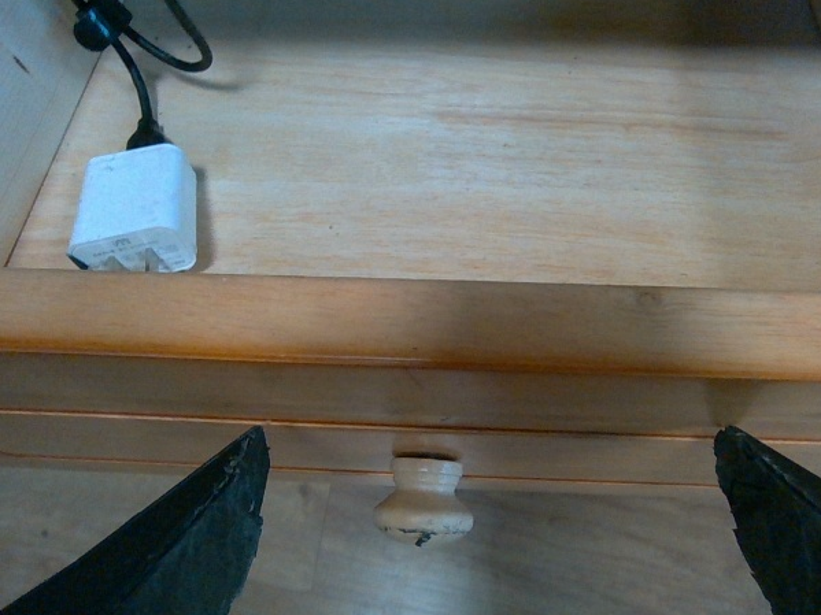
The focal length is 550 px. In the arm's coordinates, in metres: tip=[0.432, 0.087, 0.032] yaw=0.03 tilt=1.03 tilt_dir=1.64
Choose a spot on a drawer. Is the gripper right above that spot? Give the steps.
Drawer: pixel (439, 325)
Spot straight below the gripper: (482, 438)
Error right in the picture ≈ -0.007 m
Error up in the picture ≈ 0.009 m
Picture right, in the arm's axes = (cos(yaw), sin(yaw)) = (cos(0.03), sin(0.03)) = (1.000, 0.030)
Picture up, in the arm's axes = (-sin(yaw), cos(yaw)) = (-0.030, 1.000)
Move = error right × picture right + error up × picture up = -0.007 × (1.000, 0.030) + 0.009 × (-0.030, 1.000) = (-0.007, 0.009) m
Target = tip + move = (0.432, 0.087) + (-0.007, 0.009) = (0.425, 0.096) m
Length of the move = √((-0.007)² + 0.009²) = 0.011 m
Lined up (within 0.02 m)? 0.011 < 0.02, so yes
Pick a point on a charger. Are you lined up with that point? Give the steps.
Charger: pixel (135, 208)
Spot straight below the gripper: (482, 438)
Error right in the picture ≈ -0.113 m
Error up in the picture ≈ 0.090 m
Picture right, in the arm's axes = (cos(yaw), sin(yaw)) = (cos(0.03), sin(0.03)) = (1.000, 0.030)
Picture up, in the arm's axes = (-sin(yaw), cos(yaw)) = (-0.030, 1.000)
Move = error right × picture right + error up × picture up = -0.113 × (1.000, 0.030) + 0.090 × (-0.030, 1.000) = (-0.116, 0.087) m
Target = tip + move = (0.432, 0.087) + (-0.116, 0.087) = (0.316, 0.174) m
Length of the move = √((-0.116)² + 0.087²) = 0.145 m
Lined up (within 0.02 m)? 0.145 ≥ 0.02, so no
